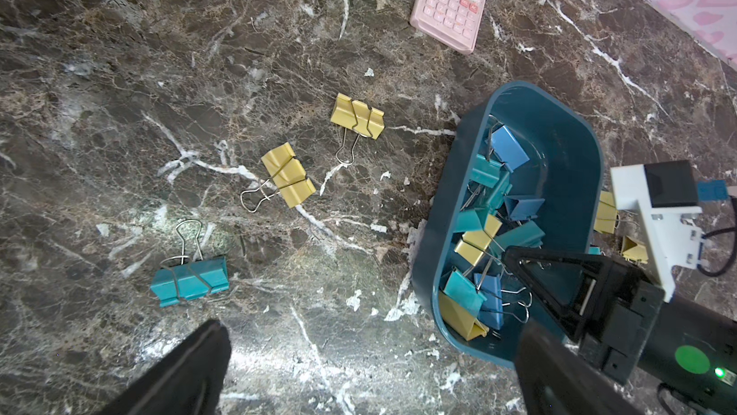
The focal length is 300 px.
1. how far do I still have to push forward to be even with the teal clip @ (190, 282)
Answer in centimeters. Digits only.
11.0
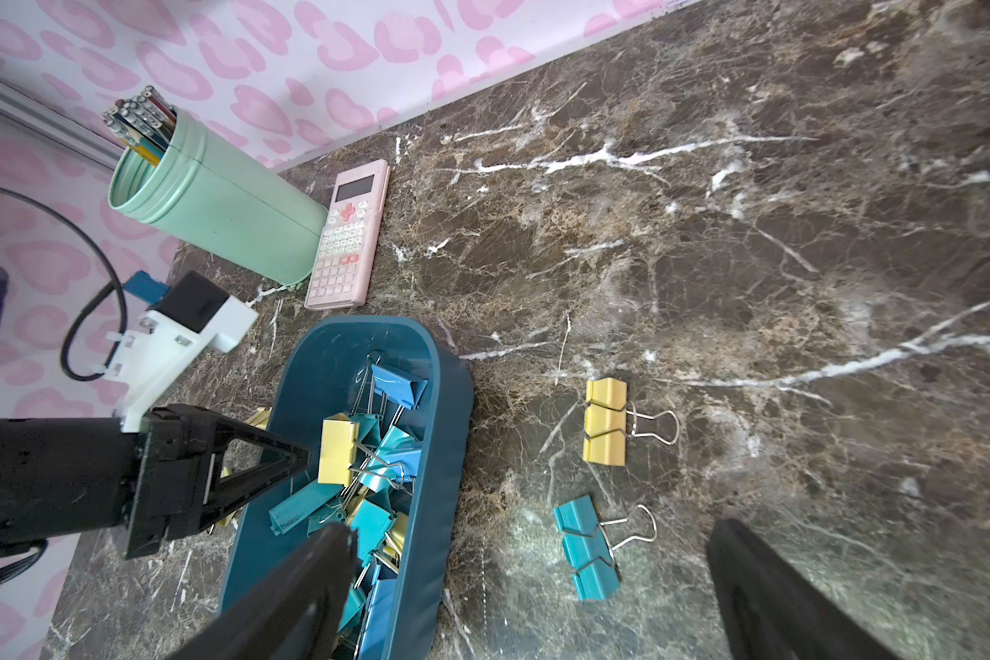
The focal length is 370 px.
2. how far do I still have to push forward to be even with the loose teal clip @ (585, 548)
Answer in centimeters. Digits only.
8.2
